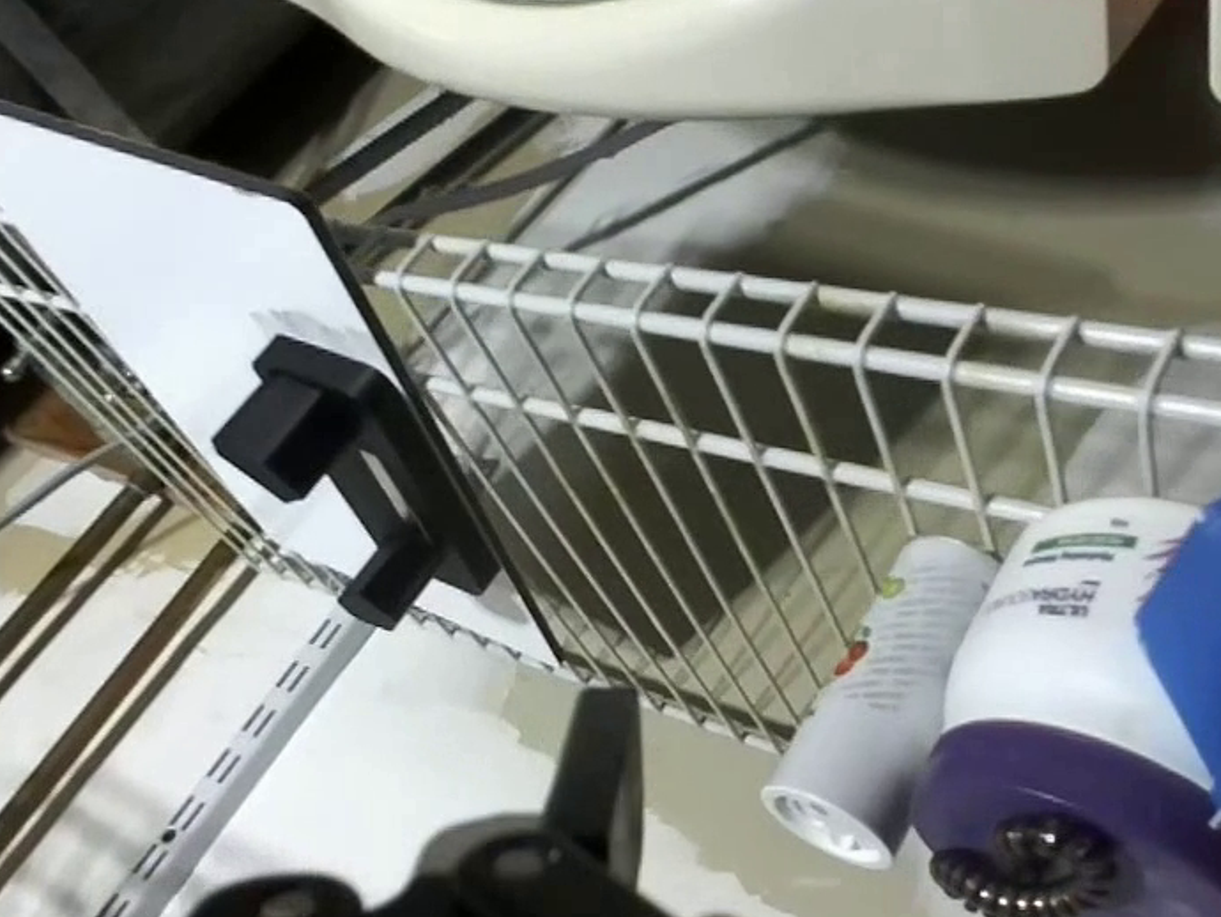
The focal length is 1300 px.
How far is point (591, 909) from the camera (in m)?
0.109
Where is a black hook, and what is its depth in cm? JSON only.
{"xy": [292, 425], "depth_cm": 47.1}
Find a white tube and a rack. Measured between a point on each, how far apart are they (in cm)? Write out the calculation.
White tube: pixel (878, 701), depth ≈ 35.5 cm
Rack: pixel (744, 335), depth ≈ 35.9 cm
Gap in the image plane ≈ 10.8 cm
Depth gap = 35.9 - 35.5 = 0.4 cm
Distance = sqrt(gap in the image plane^2 + depth gap^2) = sqrt(10.8^2 + 0.4^2) = 10.8 cm
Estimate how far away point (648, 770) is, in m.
0.682
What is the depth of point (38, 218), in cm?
51.1
